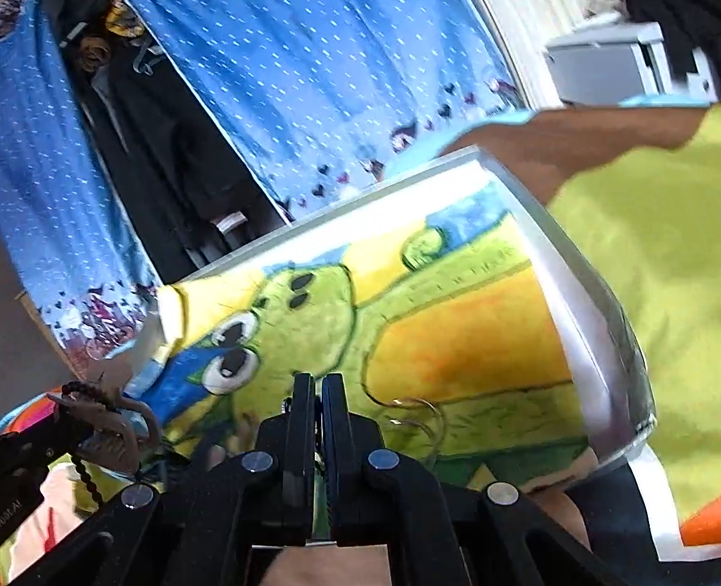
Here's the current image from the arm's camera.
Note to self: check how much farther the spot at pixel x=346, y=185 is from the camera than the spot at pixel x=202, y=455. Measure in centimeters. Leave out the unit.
65.2
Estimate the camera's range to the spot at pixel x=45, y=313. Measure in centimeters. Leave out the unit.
103.0
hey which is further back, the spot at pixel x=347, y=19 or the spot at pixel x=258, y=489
spot at pixel x=347, y=19
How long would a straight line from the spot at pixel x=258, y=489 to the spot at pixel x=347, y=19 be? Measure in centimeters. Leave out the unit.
87.4
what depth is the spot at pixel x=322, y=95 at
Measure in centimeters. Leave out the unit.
78.0
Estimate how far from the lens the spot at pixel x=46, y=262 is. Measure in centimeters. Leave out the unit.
98.3
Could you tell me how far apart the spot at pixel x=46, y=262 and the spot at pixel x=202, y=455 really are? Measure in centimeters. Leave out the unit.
123.9
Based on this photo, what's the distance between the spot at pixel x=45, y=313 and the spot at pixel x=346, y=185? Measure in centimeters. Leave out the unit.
114.3
